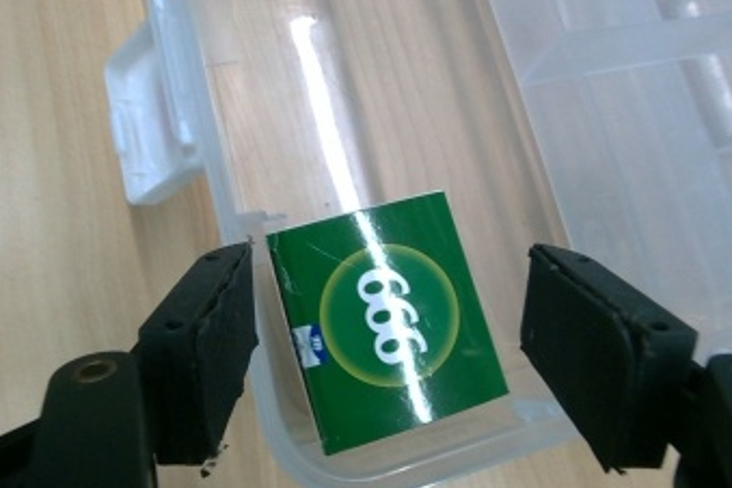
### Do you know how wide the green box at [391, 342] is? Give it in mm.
That'd be about 71mm.

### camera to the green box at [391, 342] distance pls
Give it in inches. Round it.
It's roughly 7in from the lens.

